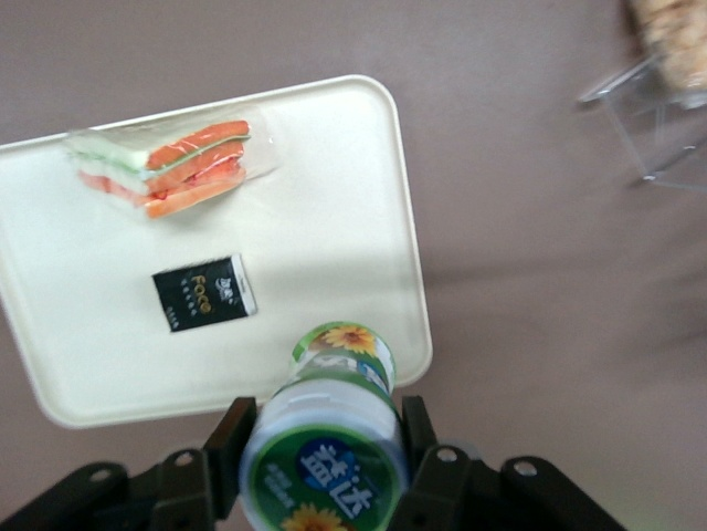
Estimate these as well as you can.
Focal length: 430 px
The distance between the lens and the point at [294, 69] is 34.4 centimetres.
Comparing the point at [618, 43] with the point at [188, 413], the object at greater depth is the point at [188, 413].
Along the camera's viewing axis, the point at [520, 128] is 34.5 centimetres out.
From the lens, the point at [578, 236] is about 36.1 centimetres away.
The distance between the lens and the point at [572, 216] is 35.8 centimetres.
